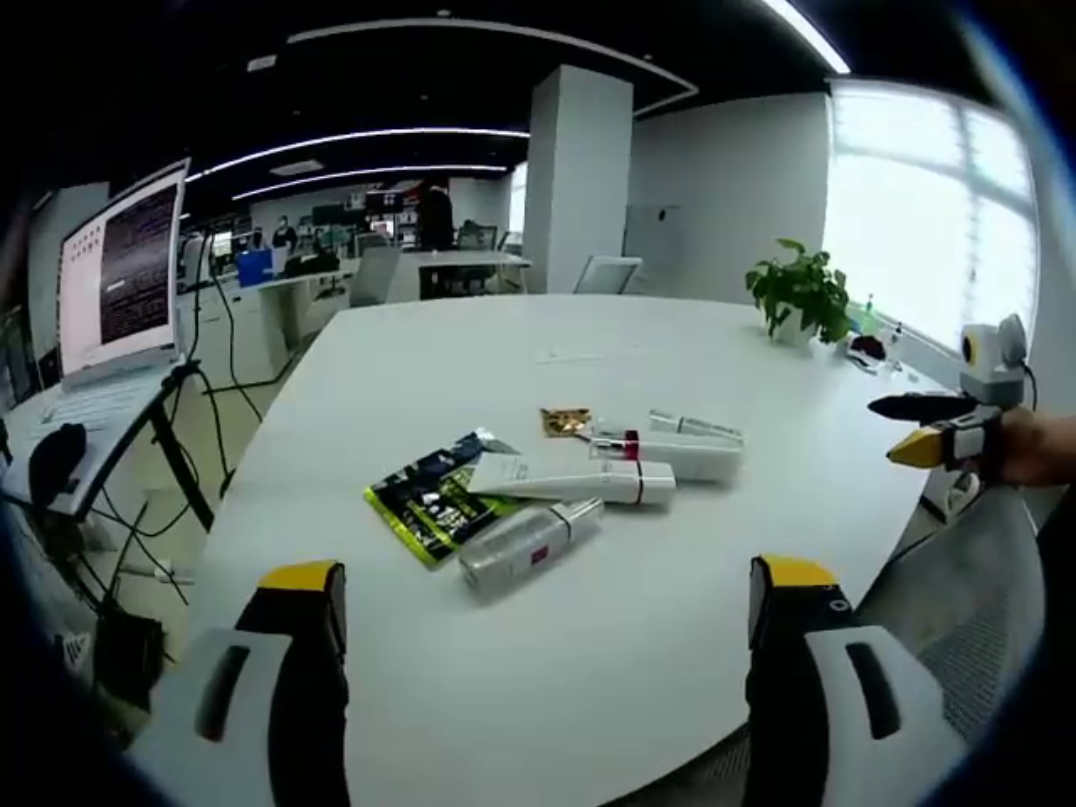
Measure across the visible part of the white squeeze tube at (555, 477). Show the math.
Actual size ≈ 18.9 cm
Edge pixels: (473, 473), (675, 485)
Apparent size = √((675 - 473)² + (485 - 473)²) = 202 px
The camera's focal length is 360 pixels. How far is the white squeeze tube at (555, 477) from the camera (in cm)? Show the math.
Depth = focal length × actual size / apparent size = 360 × 18.9 / 202 = 33.7 cm
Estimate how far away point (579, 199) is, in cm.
266.4
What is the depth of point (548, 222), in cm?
270.6
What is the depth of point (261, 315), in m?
1.806
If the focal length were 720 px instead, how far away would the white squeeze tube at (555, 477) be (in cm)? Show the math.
Depth = focal length × actual size / apparent size = 720 × 18.9 / 202 = 67.4 cm
